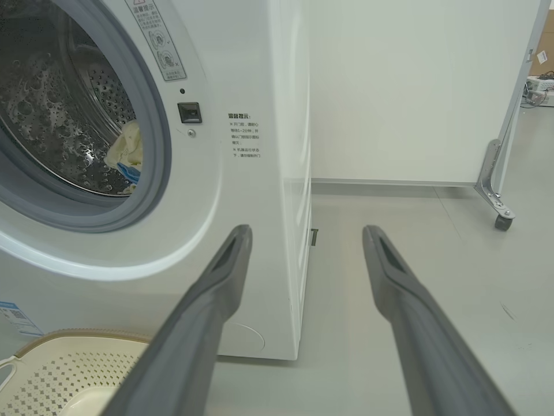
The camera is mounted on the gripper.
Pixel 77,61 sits 67.6 cm from the camera.
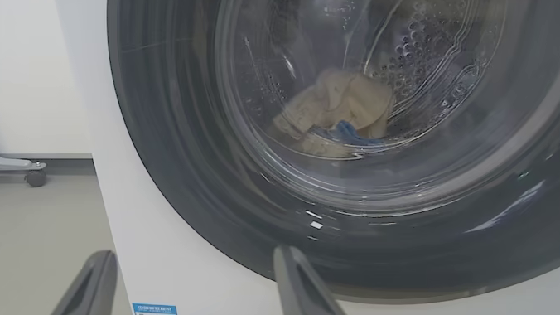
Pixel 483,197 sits 45.5 cm from the camera.
